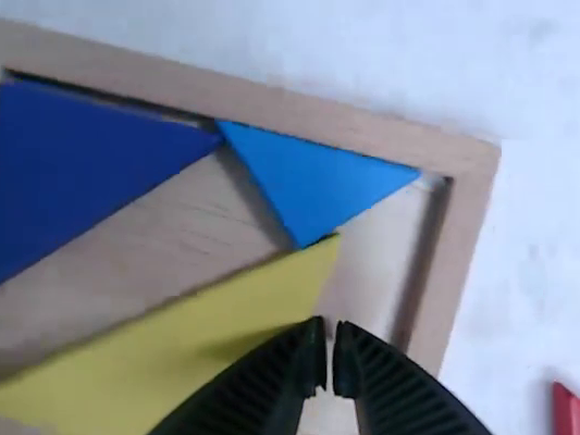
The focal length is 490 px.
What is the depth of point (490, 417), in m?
0.138
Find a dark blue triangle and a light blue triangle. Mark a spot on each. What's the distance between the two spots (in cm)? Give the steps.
Dark blue triangle: at (76, 175), depth ≈ 11.2 cm
Light blue triangle: at (309, 179), depth ≈ 11.8 cm
Difference across the image ≈ 5.3 cm
Depth difference = 11.8 - 11.2 = 0.6 cm
Straight-line distance = √(difference across the image² + depth difference²) = √(5.3² + 0.6²) = 5.3 cm
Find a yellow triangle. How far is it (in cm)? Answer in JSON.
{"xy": [152, 371], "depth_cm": 12.5}
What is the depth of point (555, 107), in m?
0.125
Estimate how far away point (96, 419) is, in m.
0.125
